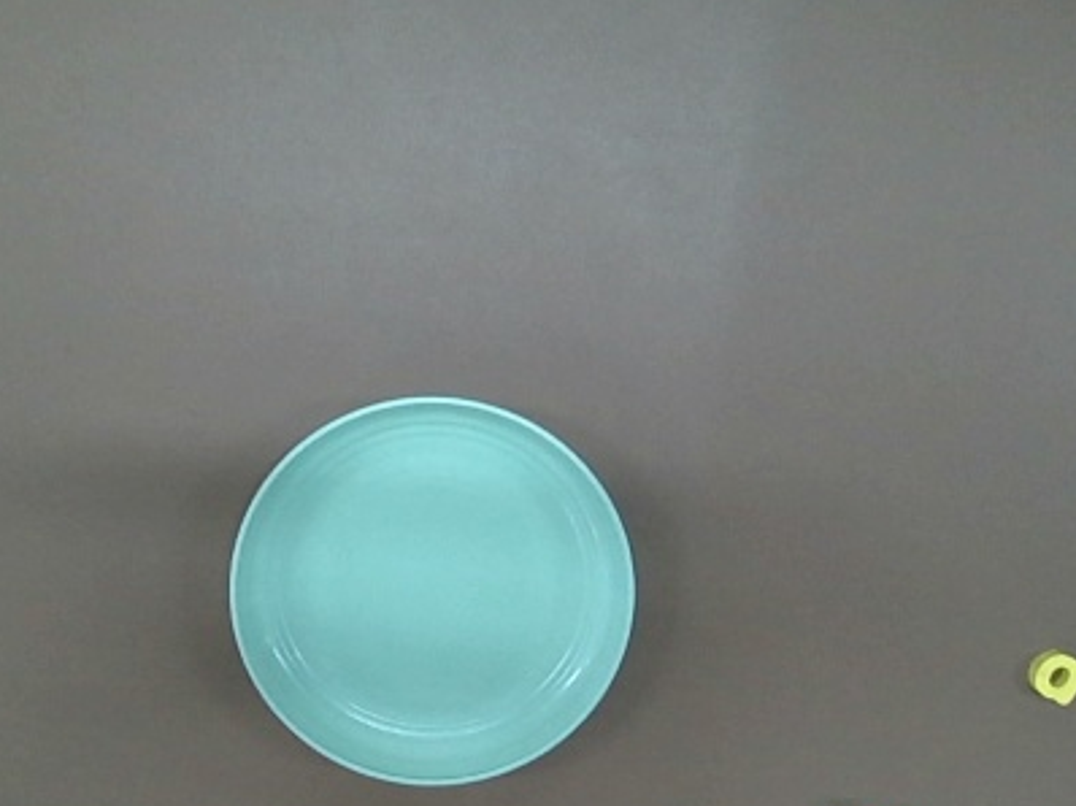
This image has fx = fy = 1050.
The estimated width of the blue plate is 0.197 m.
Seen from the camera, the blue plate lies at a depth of 0.533 m.
